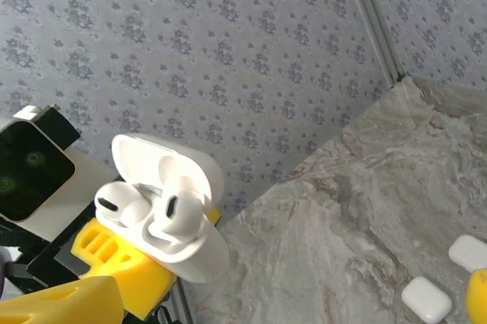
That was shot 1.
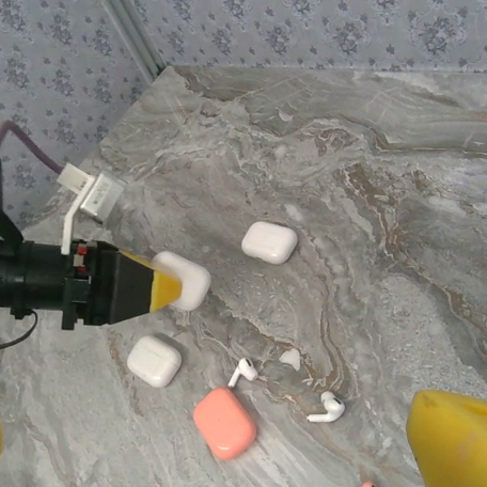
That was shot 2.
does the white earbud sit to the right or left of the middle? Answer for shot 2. right
